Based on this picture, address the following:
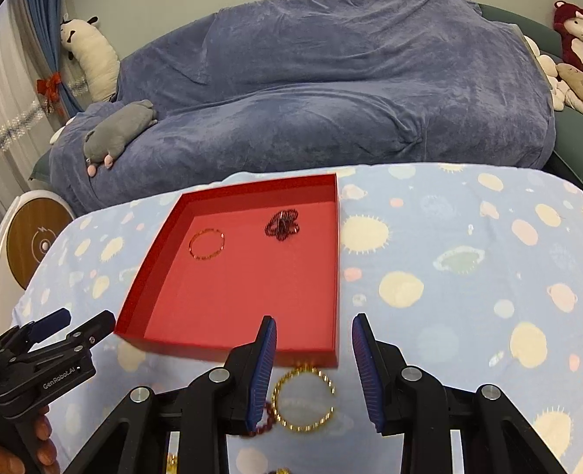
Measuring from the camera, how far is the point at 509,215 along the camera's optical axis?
29.6 cm

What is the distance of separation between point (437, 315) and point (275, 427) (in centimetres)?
18.6

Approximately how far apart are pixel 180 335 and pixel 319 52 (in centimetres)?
116.6

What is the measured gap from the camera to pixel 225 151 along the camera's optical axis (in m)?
0.858

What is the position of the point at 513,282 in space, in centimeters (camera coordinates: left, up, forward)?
(-25.1, -4.7, 22.7)

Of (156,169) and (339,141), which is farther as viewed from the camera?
(156,169)

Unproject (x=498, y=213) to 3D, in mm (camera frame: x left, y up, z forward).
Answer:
(-291, 39, 302)

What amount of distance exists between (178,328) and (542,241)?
1.597 ft

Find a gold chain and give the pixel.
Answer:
(303, 398)

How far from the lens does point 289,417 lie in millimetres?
195

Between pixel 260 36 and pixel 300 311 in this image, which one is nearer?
pixel 300 311

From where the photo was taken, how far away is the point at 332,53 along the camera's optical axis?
957 mm

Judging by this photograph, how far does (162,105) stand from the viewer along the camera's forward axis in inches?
49.21

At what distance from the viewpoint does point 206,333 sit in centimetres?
27.2

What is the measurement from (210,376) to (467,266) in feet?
0.956

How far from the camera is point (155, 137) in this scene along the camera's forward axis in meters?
0.994

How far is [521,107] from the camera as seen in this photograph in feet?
2.126

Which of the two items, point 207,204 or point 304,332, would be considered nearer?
point 304,332
